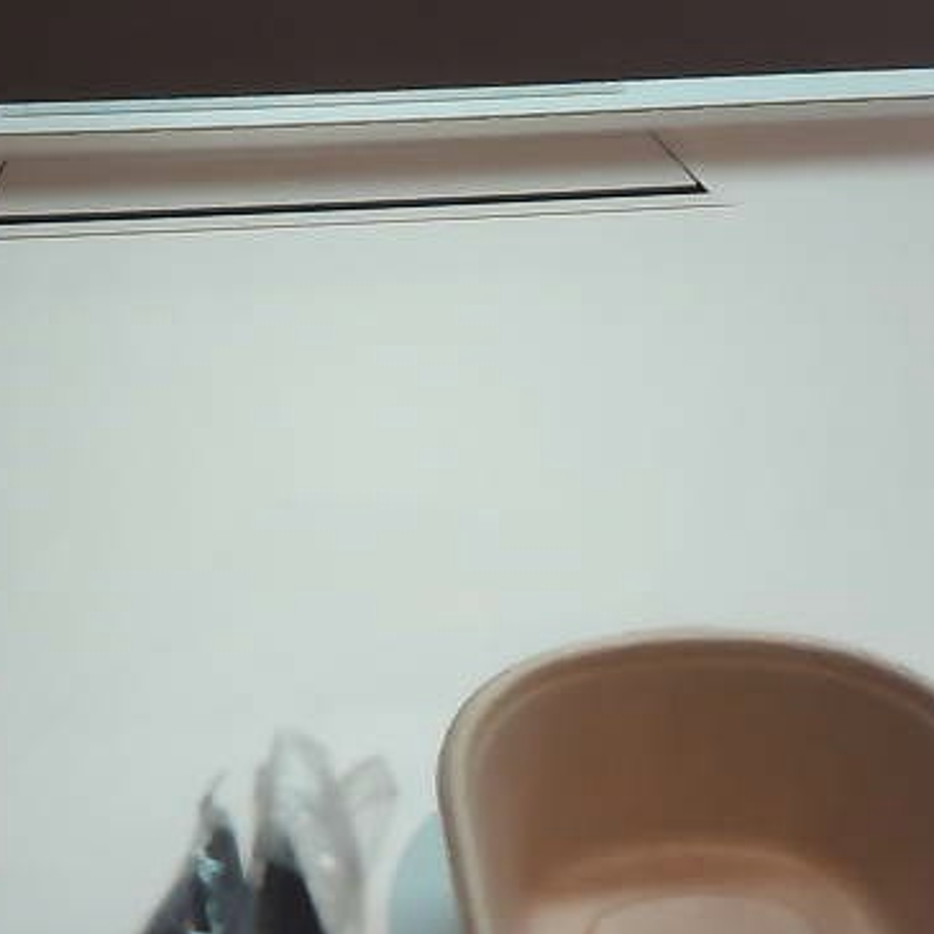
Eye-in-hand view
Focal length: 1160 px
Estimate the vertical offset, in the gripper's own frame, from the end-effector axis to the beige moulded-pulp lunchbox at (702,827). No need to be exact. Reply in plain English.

The TCP, moving up or down in the gripper frame to center on the beige moulded-pulp lunchbox at (702,827), needs to go 13cm down.

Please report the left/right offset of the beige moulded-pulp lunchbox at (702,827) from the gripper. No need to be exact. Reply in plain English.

Seen from the wrist camera, the beige moulded-pulp lunchbox at (702,827) is offset from the fingertips by 9cm to the right.

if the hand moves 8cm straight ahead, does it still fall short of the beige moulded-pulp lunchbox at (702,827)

yep

